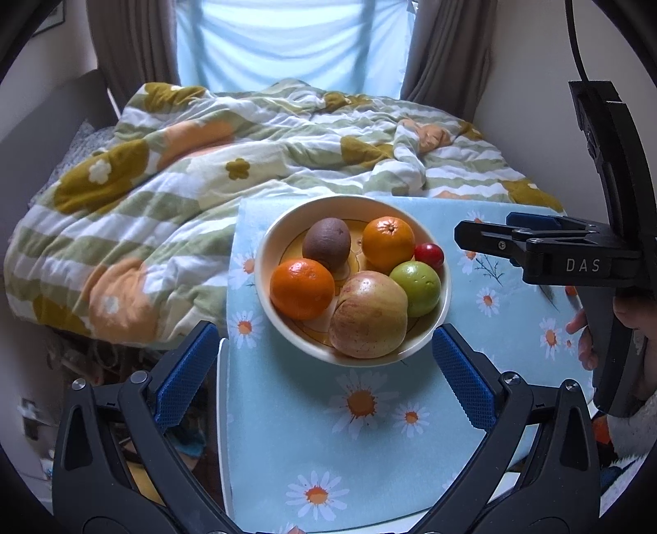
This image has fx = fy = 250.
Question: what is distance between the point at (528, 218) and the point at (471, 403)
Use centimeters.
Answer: About 19.5 centimeters.

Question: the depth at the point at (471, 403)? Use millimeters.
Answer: The camera is 67 millimeters from the point at (471, 403).

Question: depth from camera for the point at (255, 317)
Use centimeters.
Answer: 23.9 centimeters from the camera.

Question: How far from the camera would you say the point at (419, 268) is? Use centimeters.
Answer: Roughly 22.2 centimeters.

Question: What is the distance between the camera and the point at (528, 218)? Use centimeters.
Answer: Looks like 17.9 centimeters.

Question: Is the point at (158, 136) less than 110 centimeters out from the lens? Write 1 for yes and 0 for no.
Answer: 1

